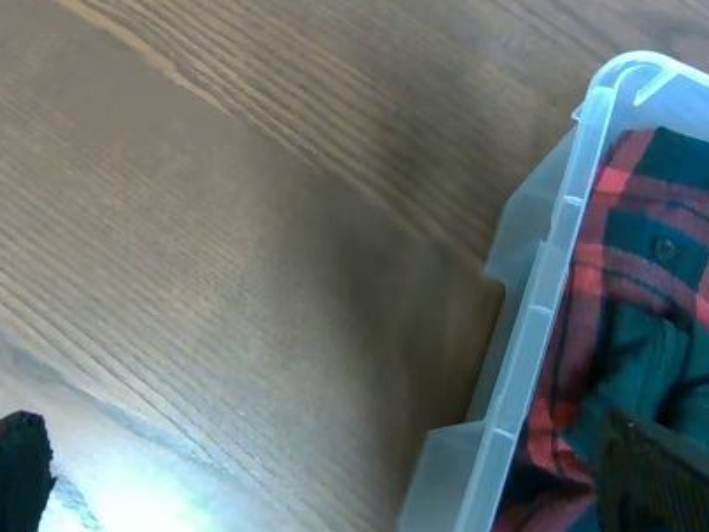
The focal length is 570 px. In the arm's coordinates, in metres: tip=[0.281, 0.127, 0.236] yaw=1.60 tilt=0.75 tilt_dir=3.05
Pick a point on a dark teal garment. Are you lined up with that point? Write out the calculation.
Dark teal garment: at (680, 378)
Spot straight below the gripper: (252, 416)
Gap right in the image ≈ 0.162 m
Gap up in the image ≈ 0.017 m
Image right, in the arm's axes = (cos(yaw), sin(yaw)) = (cos(1.60), sin(1.60)) = (-0.029, 1.000)
Image up, in the arm's axes = (-sin(yaw), cos(yaw)) = (-1.000, -0.029)
Move = gap right × image right + gap up × image up = 0.162 × (-0.029, 1.000) + 0.017 × (-1.000, -0.029) = (-0.022, 0.162) m
New position = tip + move = (0.281, 0.127) + (-0.022, 0.162) = (0.259, 0.289) m
Distance to move = √((-0.022)² + 0.162²) = 0.163 m
Lined up (within 0.02 m)? 0.163 ≥ 0.02, so no
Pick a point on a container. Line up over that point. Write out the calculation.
Container: at (648, 93)
Spot straight below the gripper: (252, 416)
Gap right in the image ≈ 0.178 m
Gap up in the image ≈ 0.150 m
Image right, in the arm's axes = (cos(yaw), sin(yaw)) = (cos(1.60), sin(1.60)) = (-0.029, 1.000)
Image up, in the arm's axes = (-sin(yaw), cos(yaw)) = (-1.000, -0.029)
Move = gap right × image right + gap up × image up = 0.178 × (-0.029, 1.000) + 0.150 × (-1.000, -0.029) = (-0.155, 0.174) m
New position = tip + move = (0.281, 0.127) + (-0.155, 0.174) = (0.126, 0.301) m
Distance to move = √((-0.155)² + 0.174²) = 0.233 m
Lined up before moving (within 0.02 m)? 0.233 ≥ 0.02, so no
